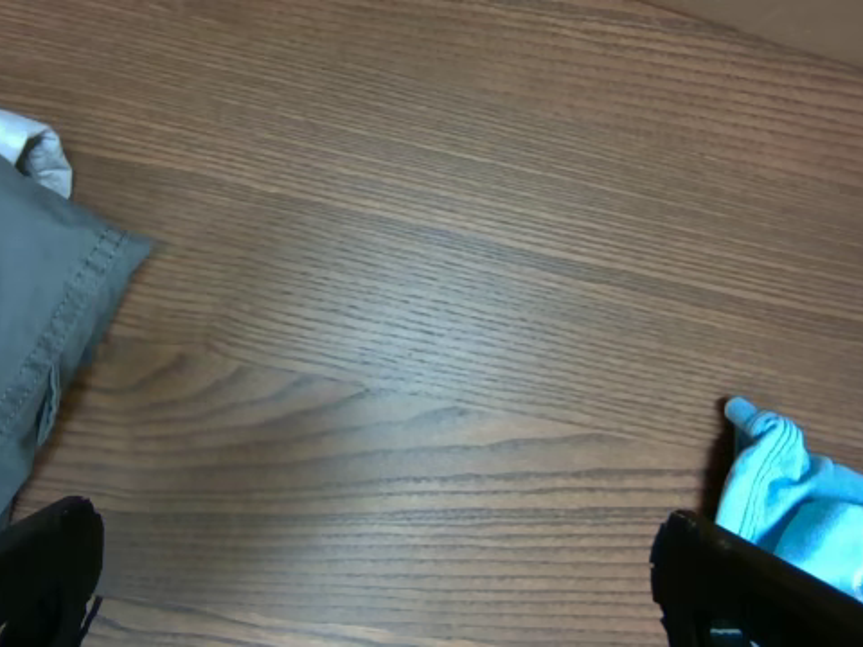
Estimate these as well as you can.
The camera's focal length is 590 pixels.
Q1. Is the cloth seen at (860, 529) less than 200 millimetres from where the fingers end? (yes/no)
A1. No.

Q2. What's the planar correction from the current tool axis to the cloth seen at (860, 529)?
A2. Right by 257 millimetres / down by 162 millimetres.

